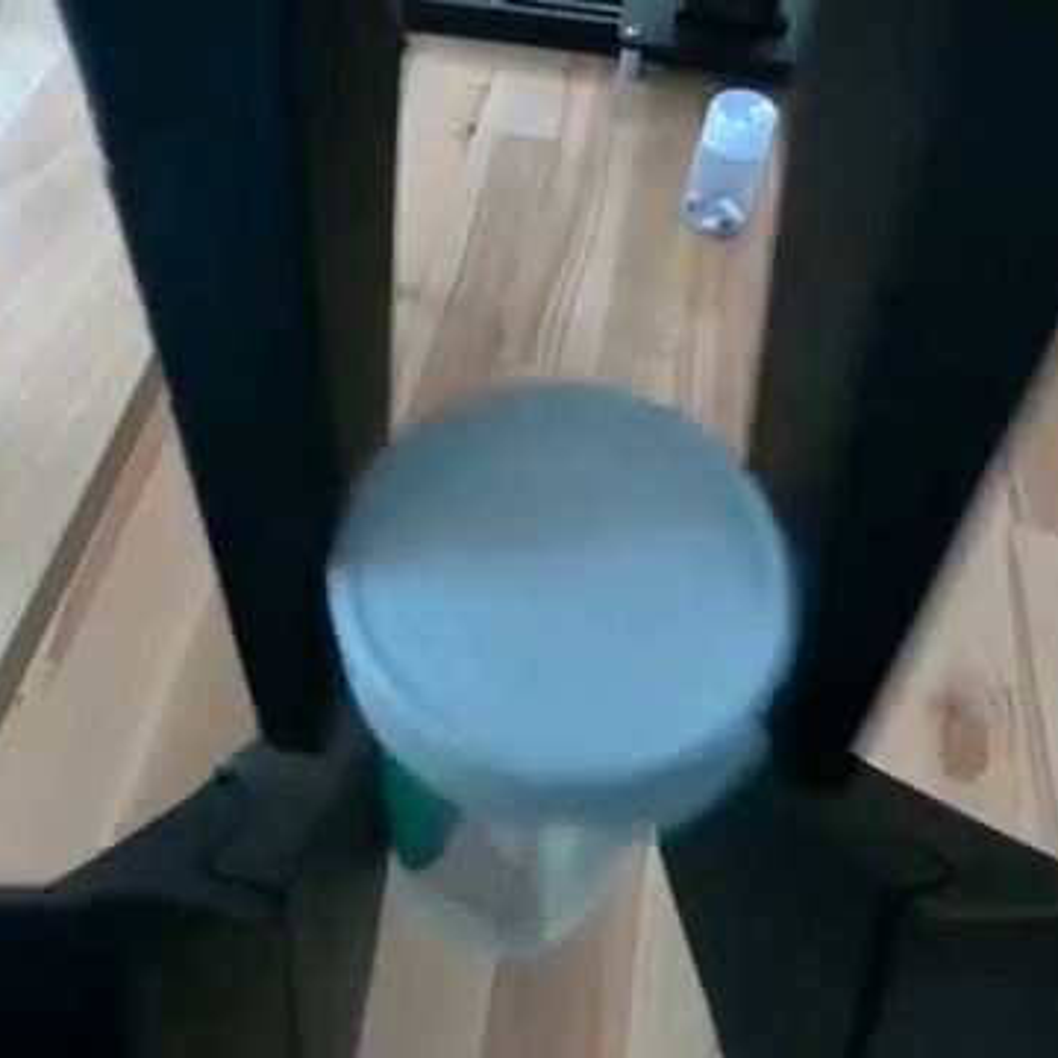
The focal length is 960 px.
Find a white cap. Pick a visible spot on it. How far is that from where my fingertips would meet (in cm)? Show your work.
Where the fingertips would meet: at (538, 703), depth: about 11.0 cm
White cap: at (565, 601), depth: about 6.8 cm
Forward = object depth - fingertip depth = 6.8 - 11.0 = -4.2 cm
Right of the fingertips: about -0.2 cm
Down from the fingertips: about -1.5 cm
Total distance = sqrt(forward^2 + right^2 + down^2) = sqrt((-4.2)^2 + (-0.2)^2 + (-1.5)^2) = 4.5 cm
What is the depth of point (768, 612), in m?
0.067
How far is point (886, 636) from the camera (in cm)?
6.6
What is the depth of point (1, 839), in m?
0.327
